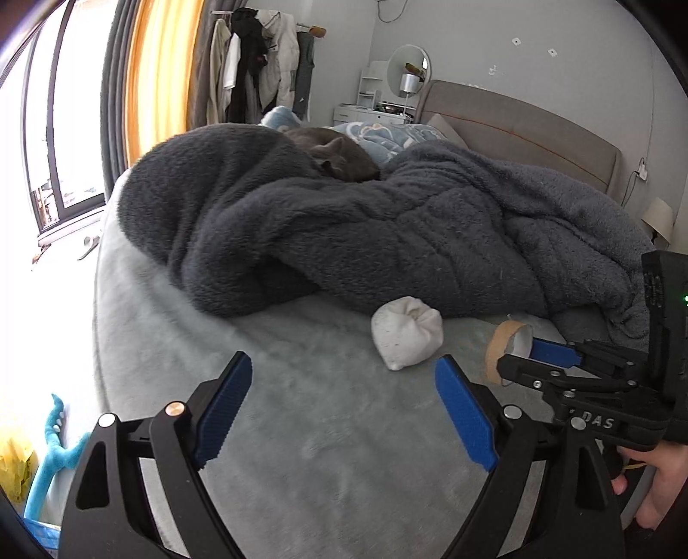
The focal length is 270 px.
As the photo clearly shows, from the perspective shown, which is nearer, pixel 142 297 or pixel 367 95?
pixel 142 297

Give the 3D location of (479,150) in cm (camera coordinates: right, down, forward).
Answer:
(89.9, -88.3, 140.1)

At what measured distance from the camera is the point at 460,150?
1.333ft

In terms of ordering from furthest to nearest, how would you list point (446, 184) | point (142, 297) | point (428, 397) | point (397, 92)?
1. point (397, 92)
2. point (446, 184)
3. point (142, 297)
4. point (428, 397)

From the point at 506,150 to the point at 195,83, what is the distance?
195.4cm

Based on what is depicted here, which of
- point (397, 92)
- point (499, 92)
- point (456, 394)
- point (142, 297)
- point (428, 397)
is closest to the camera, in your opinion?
point (456, 394)

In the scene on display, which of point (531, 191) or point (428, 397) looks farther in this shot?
point (531, 191)

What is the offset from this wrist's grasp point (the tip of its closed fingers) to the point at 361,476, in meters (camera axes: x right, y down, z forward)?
(0.013, 0.088, 0.007)

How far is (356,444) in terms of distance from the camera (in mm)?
157

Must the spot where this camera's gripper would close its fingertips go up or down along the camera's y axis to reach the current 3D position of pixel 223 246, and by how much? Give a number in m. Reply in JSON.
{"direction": "up", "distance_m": 0.065}

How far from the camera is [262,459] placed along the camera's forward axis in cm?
13.7

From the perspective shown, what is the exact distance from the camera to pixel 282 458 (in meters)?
0.140

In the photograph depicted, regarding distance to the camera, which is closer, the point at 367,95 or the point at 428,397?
the point at 428,397

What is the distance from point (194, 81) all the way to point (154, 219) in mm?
1601

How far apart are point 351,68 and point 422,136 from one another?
52.52 inches

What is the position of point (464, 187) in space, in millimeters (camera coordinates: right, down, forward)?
(191, -153, 360)

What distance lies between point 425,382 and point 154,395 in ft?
0.748

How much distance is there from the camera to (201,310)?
0.226 metres

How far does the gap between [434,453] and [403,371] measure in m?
0.081

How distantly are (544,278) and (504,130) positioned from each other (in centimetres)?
159.8

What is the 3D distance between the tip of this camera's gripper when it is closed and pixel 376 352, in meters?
0.114

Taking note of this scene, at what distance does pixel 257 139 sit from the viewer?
0.254 metres

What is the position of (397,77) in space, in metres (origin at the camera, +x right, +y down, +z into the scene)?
(0.505, -1.914, 1.836)

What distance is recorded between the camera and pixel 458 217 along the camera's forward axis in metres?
0.307

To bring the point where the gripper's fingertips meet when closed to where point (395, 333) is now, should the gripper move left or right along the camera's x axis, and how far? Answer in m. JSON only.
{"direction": "right", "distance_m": 0.044}

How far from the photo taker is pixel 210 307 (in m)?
0.220

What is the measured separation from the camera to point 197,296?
0.690 ft
